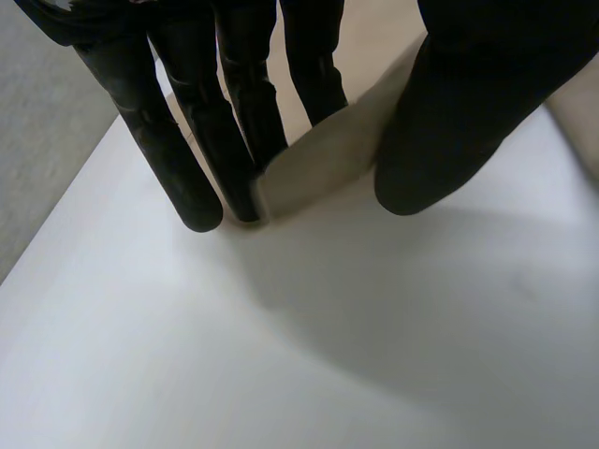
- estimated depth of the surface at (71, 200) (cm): 44.1
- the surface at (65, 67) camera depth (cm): 45.4
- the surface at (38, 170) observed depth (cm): 44.7
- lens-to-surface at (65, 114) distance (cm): 46.0
